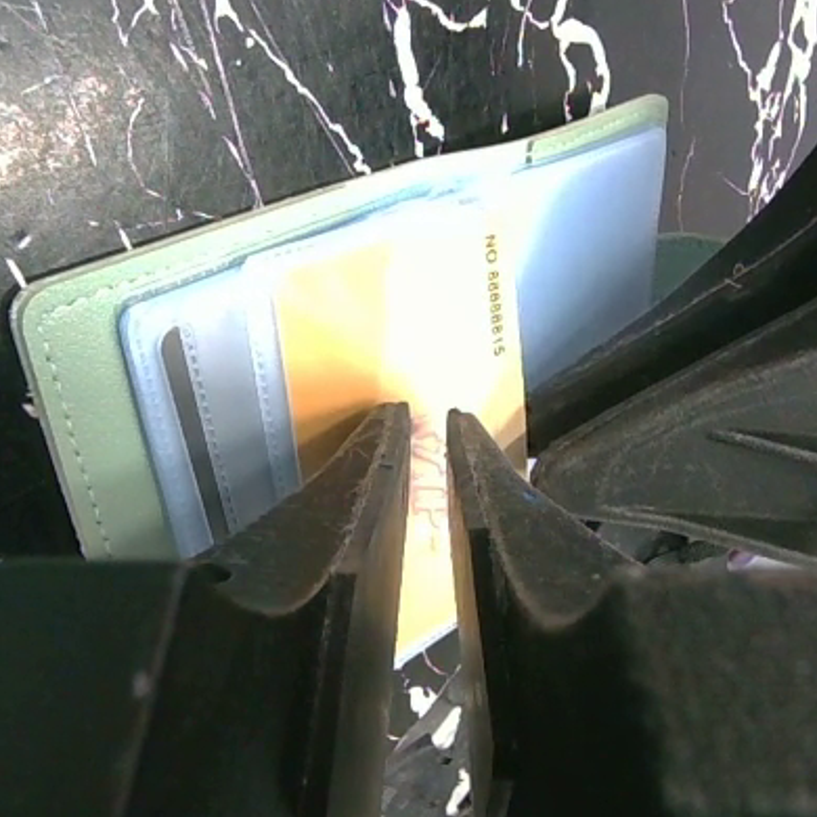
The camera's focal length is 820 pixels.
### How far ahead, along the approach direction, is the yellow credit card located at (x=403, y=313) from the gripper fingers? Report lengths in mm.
14 mm

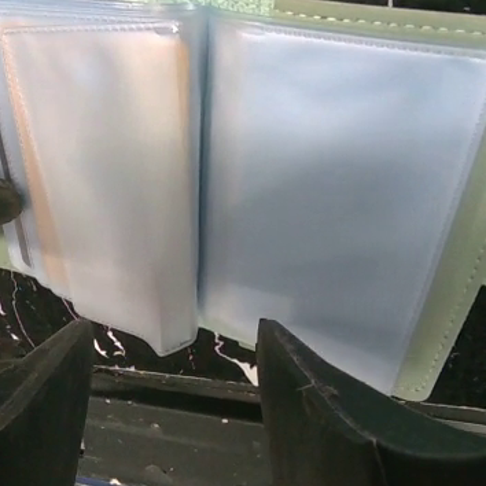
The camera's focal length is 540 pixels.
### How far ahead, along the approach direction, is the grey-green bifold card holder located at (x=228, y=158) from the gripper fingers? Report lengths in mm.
26 mm

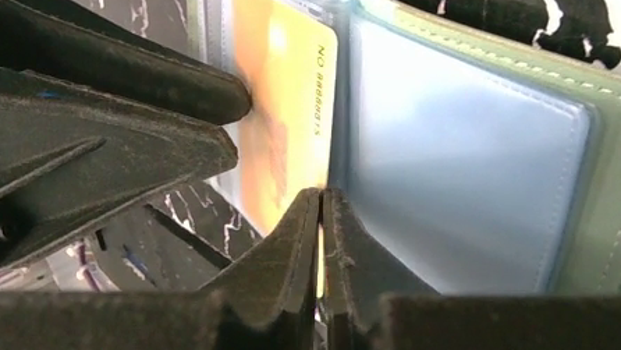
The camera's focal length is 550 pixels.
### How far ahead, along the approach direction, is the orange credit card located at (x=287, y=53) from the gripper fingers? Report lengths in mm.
33 mm

